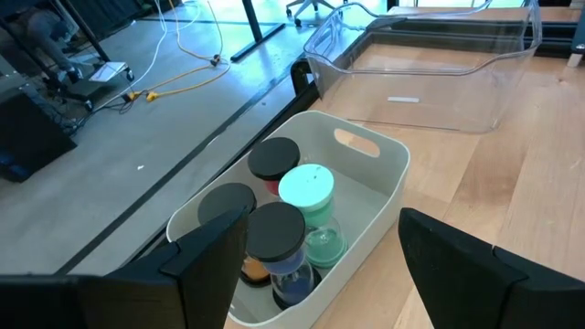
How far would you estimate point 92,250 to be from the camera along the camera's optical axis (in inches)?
59.61

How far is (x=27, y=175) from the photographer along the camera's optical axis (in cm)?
212.8

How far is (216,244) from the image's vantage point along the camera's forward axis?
0.076 m

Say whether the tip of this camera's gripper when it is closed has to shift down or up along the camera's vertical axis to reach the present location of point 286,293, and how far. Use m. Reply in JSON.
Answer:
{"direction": "down", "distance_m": 0.088}

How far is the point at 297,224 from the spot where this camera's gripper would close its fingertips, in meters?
0.099

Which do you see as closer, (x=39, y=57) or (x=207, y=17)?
(x=39, y=57)

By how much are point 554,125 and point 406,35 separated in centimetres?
29.9

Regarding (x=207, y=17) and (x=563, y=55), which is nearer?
(x=563, y=55)

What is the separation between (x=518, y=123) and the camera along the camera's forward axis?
0.357m

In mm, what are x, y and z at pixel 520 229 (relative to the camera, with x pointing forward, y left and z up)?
(269, -207, -57)

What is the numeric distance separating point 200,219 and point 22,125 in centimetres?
258.3

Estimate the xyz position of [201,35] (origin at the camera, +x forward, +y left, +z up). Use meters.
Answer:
(3.444, 1.096, 1.548)

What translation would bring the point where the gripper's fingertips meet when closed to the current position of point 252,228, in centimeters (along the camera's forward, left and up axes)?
(10.0, 4.0, -2.4)

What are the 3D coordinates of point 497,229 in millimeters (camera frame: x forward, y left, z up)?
(274, -189, -58)

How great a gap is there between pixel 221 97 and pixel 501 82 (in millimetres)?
2252

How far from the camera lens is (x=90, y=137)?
236.5 cm

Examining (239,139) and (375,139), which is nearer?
(375,139)

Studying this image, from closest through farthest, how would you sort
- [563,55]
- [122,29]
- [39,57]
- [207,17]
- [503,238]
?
[503,238] < [563,55] < [39,57] < [207,17] < [122,29]

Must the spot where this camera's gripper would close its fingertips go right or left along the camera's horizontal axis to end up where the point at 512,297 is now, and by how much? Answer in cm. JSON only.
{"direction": "right", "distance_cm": 3.2}

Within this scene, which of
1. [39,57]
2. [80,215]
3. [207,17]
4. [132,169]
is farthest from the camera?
[207,17]

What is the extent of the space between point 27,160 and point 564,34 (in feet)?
9.406

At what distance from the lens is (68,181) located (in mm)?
2003

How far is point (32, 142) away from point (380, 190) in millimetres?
2663

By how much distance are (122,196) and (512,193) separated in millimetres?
1948

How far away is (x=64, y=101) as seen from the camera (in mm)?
2801

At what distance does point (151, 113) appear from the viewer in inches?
94.89

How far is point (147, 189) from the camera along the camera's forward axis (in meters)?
1.757
